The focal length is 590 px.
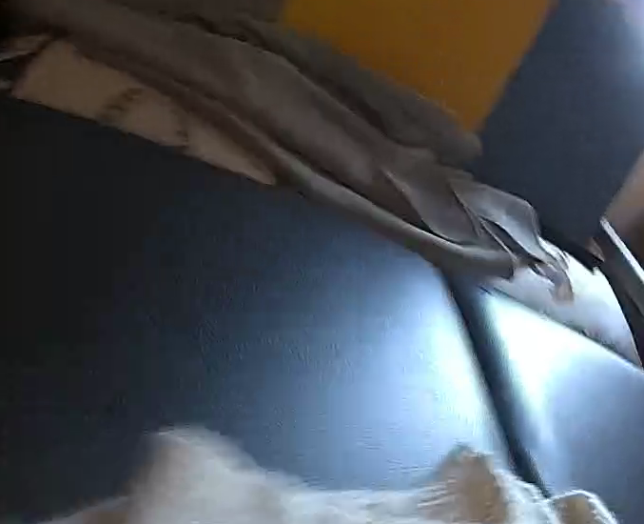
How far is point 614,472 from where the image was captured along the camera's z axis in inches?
14.74

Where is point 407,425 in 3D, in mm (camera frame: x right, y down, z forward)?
(45, 86, 298)

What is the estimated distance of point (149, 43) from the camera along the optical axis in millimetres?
653

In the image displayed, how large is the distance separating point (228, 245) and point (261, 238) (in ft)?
0.088

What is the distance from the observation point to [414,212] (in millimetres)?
720

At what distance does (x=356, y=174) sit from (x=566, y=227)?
0.578m

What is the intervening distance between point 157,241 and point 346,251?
14.1 cm

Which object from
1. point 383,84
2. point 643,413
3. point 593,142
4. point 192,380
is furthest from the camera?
point 593,142

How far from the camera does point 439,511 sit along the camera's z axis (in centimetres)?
21.4

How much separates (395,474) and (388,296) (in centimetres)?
14.3

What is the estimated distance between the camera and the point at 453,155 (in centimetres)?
90.7

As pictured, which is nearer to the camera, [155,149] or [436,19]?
[155,149]

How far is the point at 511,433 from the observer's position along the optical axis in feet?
1.119

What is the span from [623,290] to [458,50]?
1.834ft

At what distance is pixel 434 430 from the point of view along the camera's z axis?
30.5 centimetres

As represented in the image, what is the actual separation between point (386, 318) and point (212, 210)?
128 millimetres

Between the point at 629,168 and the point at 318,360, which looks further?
the point at 629,168

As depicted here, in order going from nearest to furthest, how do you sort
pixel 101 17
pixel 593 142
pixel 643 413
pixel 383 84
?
pixel 643 413, pixel 101 17, pixel 383 84, pixel 593 142

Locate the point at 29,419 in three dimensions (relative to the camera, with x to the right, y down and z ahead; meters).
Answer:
(-0.111, 0.054, 0.194)

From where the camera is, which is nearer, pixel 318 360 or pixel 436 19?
pixel 318 360

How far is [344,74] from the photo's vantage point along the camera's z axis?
0.801 meters

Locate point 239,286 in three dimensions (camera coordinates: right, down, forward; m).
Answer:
(-0.045, 0.013, 0.315)

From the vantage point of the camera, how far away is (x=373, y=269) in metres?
0.403
